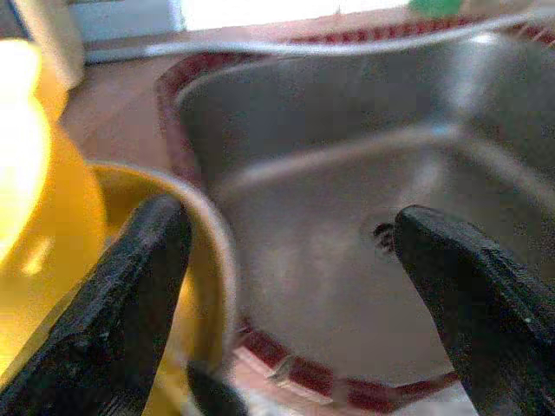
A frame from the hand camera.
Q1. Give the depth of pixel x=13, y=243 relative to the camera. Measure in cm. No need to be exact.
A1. 8cm.

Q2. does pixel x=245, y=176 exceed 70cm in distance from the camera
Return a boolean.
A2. False

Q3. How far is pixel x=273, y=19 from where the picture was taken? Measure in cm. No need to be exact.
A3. 40cm.

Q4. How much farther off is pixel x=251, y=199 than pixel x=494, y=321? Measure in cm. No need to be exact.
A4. 33cm.

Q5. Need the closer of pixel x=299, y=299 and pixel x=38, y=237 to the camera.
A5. Pixel x=38, y=237.

